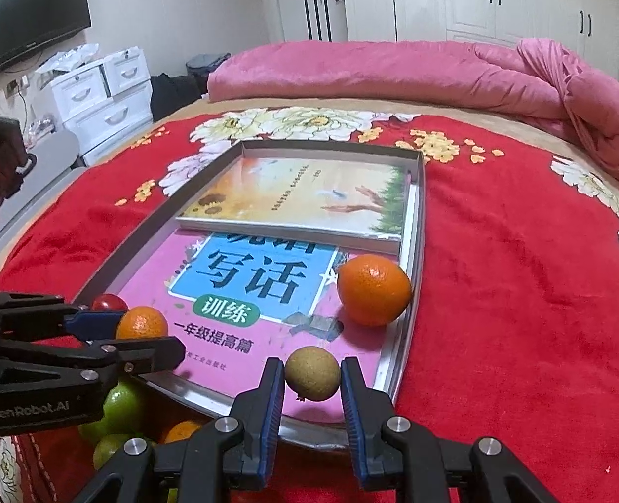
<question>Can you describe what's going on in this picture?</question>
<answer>Robot grippers hold small fruits near a grey tray containing books and an orange fruit, on a bed with a red floral cover, with more fruit lying beside the tray.</answer>
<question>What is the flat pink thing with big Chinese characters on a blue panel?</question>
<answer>A Chinese writing practice book</answer>
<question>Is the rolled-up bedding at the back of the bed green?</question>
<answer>No, the bedding at the back is pink.</answer>
<question>Please tell me the depth of the little brown fruit located at (313,372) as seen from the camera. I need it in mm.</question>
<answer>110 mm</answer>
<question>So how far away from us is the spot at pixel (71,168) in this picture? I need it in mm.</question>
<answer>999 mm</answer>
<question>Which of the two, the spot at pixel (155,368) or the spot at pixel (323,243), is further from the camera?</question>
<answer>the spot at pixel (323,243)</answer>
